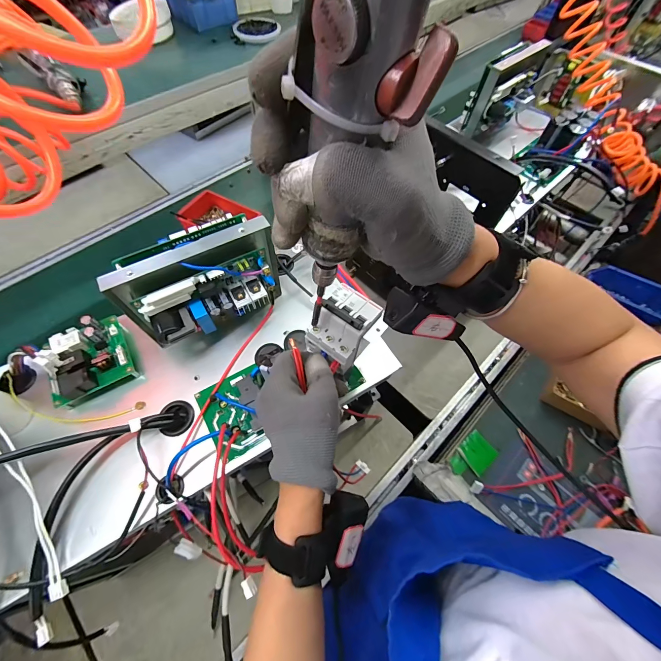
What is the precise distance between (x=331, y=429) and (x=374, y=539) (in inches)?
10.69

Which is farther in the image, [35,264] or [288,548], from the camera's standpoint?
[35,264]

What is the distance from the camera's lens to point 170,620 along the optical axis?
1.586ft

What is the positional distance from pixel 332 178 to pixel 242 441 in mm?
331

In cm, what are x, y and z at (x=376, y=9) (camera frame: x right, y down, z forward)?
(1.4, -9.7, 9.4)

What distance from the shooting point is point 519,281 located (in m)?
0.22

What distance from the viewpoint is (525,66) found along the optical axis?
0.61 m

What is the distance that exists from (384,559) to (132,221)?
3.354ft

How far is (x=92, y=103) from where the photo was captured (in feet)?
1.63

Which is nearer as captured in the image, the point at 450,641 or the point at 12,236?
the point at 450,641

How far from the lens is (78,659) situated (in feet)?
1.52

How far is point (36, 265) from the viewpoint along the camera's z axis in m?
0.82

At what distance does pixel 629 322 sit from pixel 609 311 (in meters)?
0.02

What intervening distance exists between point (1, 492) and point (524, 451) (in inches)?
30.77

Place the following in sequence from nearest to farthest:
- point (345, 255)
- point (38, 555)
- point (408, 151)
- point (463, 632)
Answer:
point (408, 151) → point (345, 255) → point (463, 632) → point (38, 555)

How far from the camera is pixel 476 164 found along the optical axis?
0.43 metres

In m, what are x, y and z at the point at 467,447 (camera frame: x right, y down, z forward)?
(0.261, 0.223, 0.598)

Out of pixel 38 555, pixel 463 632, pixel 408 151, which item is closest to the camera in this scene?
pixel 408 151

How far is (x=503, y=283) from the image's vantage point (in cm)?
21.2

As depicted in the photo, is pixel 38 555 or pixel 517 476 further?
pixel 517 476

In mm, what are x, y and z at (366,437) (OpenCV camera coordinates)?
(72, 215, 631)

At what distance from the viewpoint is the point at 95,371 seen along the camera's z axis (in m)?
0.38

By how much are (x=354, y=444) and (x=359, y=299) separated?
39.7cm
